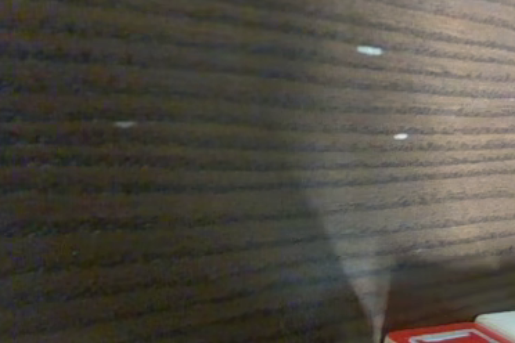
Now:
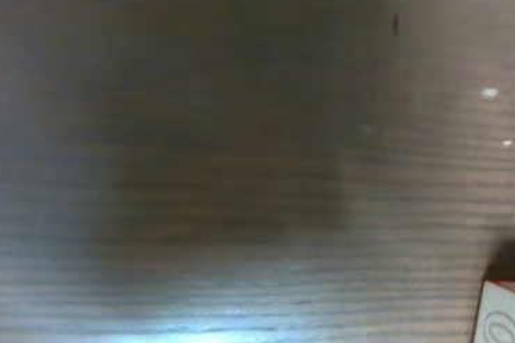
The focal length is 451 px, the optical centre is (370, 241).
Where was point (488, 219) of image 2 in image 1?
[376, 257]
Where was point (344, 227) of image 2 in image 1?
[112, 316]
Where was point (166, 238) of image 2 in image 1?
out of view
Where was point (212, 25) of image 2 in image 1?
out of view
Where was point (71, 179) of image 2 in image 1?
out of view
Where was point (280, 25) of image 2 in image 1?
out of view
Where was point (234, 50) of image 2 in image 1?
out of view
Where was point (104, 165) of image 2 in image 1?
out of view
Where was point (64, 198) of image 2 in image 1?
out of view
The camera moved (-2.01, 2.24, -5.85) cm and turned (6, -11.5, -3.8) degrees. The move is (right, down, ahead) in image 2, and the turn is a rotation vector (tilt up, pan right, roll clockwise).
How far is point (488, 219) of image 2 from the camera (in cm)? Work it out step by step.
Match in image 1: (376, 257)
Lens distortion: small
Corrected for the turn = (376, 257) rotated by (-6, 11.5, 3.8) degrees = (466, 309)
Shift in y = 309 - 219 = 90 px
Pixels from centre = 309 - 241 = 68 px
Depth = (focal length * move down - pixels from centre * move ahead) / shift = (451 * 2.24 - 68 * (-5.85)) / 90 = (1010.24 - (-397.8)) / 90 = 1408.04 / 90 = 15.6 cm
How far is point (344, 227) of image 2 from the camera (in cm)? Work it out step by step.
Match in image 1: (112, 316)
Lens distortion: small
Corrected for the turn = (112, 316) rotated by (-6, 11.5, 3.8) degrees = (212, 343)
Shift in x = 212 - 344 = -132 px
Pixels from centre = 212 - 370 = -158 px
Depth = (focal length * move right - pixels from centre * move ahead) / shift = (451 * (-2.01) - (-158) * (-5.85)) / (-132) = (-906.51 - 924.3) / (-132) = -1830.81 / (-132) = 13.9 cm
